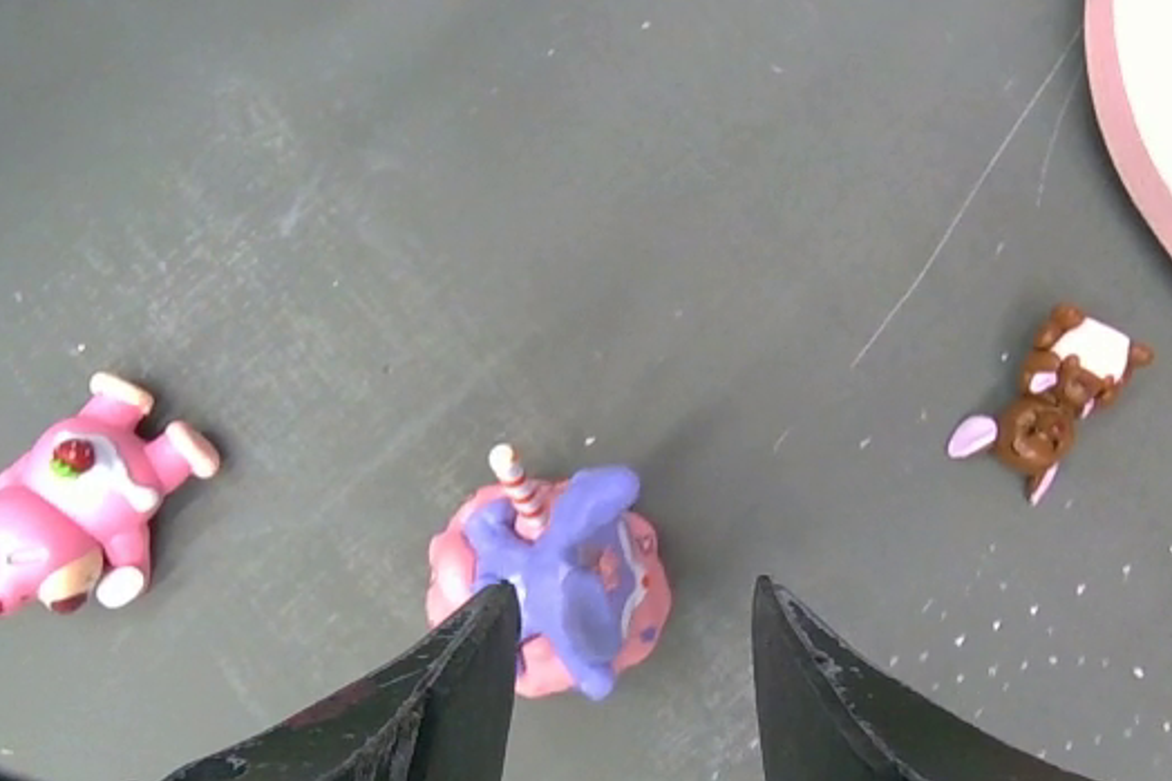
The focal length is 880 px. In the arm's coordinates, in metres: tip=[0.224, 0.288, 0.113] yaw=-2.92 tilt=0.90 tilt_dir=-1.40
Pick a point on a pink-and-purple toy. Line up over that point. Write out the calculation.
Pink-and-purple toy: at (558, 589)
Going straight down, the gripper lands at: (624, 580)
Gap right in the image ≈ -0.015 m
Gap up in the image ≈ -0.001 m
Image right, in the arm's axes = (cos(yaw), sin(yaw)) = (cos(-2.92), sin(-2.92)) = (-0.976, -0.220)
Image up, in the arm's axes = (-sin(yaw), cos(yaw)) = (0.220, -0.976)
Move = gap right × image right + gap up × image up = -0.015 × (-0.976, -0.220) + (-0.001) × (0.220, -0.976) = (0.014, 0.004) m
Goal = tip + move = (0.224, 0.288) + (0.014, 0.004) = (0.238, 0.292) m
Length of the move = √(0.014² + 0.004²) = 0.015 m
Lined up before moving (within 0.02 m)? 0.015 < 0.02, so yes
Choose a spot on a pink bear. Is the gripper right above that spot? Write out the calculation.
Pink bear: at (65, 511)
Going straight down, the gripper lands at: (624, 580)
Gap right in the image ≈ -0.136 m
Gap up in the image ≈ 0.014 m
Image right, in the arm's axes = (cos(yaw), sin(yaw)) = (cos(-2.92), sin(-2.92)) = (-0.976, -0.220)
Image up, in the arm's axes = (-sin(yaw), cos(yaw)) = (0.220, -0.976)
Move = gap right × image right + gap up × image up = -0.136 × (-0.976, -0.220) + 0.014 × (0.220, -0.976) = (0.136, 0.016) m
Goal = tip + move = (0.224, 0.288) + (0.136, 0.016) = (0.360, 0.304) m
Length of the move = √(0.136² + 0.016²) = 0.137 m
Lined up (within 0.02 m)? 0.137 ≥ 0.02, so no
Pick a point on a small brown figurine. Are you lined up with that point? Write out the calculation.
Small brown figurine: at (1043, 406)
Going straight down, the gripper lands at: (624, 580)
Gap right in the image ≈ 0.113 m
Gap up in the image ≈ 0.043 m
Image right, in the arm's axes = (cos(yaw), sin(yaw)) = (cos(-2.92), sin(-2.92)) = (-0.976, -0.220)
Image up, in the arm's axes = (-sin(yaw), cos(yaw)) = (0.220, -0.976)
Move = gap right × image right + gap up × image up = 0.113 × (-0.976, -0.220) + 0.043 × (0.220, -0.976) = (-0.101, -0.067) m
Goal = tip + move = (0.224, 0.288) + (-0.101, -0.067) = (0.123, 0.221) m
Length of the move = √((-0.101)² + (-0.067)²) = 0.121 m
Lined up (within 0.02 m)? 0.121 ≥ 0.02, so no
